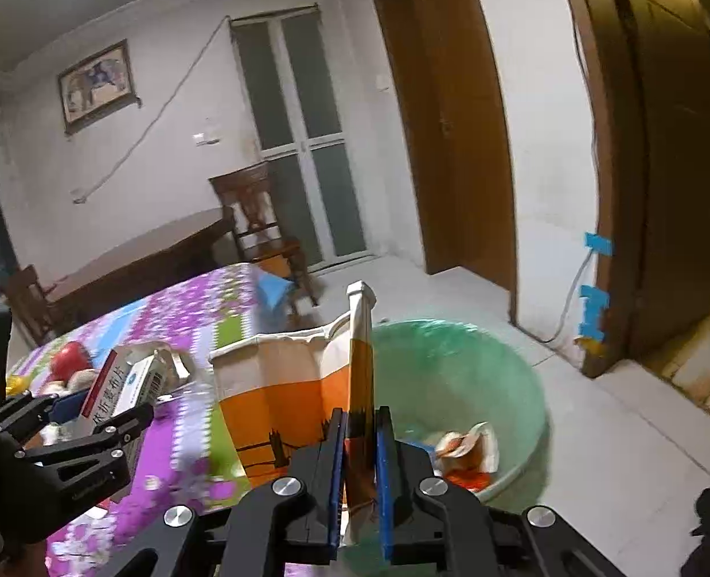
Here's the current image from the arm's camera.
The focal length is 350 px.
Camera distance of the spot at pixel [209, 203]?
7.7 ft
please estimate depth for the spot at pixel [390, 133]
7.4 ft
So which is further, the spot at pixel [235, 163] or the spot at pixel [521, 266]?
the spot at pixel [235, 163]
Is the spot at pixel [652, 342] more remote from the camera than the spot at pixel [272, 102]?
no
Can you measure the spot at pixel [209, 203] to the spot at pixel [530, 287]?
7.0 ft
